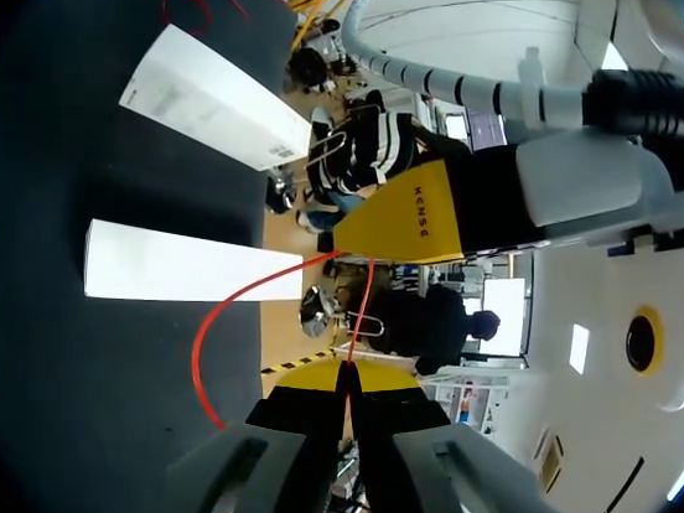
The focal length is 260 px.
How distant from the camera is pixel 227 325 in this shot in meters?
0.371

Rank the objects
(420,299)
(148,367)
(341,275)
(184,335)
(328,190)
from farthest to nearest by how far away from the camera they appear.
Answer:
(341,275)
(420,299)
(328,190)
(184,335)
(148,367)

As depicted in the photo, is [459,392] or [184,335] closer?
[184,335]

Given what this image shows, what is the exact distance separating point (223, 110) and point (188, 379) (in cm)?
36.3

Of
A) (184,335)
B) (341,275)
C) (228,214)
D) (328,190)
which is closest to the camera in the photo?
(184,335)

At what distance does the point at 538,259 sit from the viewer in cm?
427.3

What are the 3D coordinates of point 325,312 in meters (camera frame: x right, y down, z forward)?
(-0.112, 0.374, 1.708)

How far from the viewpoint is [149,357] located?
0.253m

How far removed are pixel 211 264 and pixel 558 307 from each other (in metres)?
4.809

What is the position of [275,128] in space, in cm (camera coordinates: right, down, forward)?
(-9.0, -17.0, 31.2)

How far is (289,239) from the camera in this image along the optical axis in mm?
1635

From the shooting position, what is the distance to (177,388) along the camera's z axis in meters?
0.281

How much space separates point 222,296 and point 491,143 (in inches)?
93.09

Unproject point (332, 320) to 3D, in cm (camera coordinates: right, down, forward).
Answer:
(-7.6, 51.3, 206.0)

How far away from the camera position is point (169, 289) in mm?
199

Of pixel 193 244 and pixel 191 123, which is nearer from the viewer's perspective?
pixel 193 244

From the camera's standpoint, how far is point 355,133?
1029 mm

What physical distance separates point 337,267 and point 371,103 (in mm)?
1272

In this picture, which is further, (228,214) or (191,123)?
(228,214)

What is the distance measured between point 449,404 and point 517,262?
3.296 meters

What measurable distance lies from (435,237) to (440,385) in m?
4.626

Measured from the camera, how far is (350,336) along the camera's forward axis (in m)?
2.284

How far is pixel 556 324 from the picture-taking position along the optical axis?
3128 mm
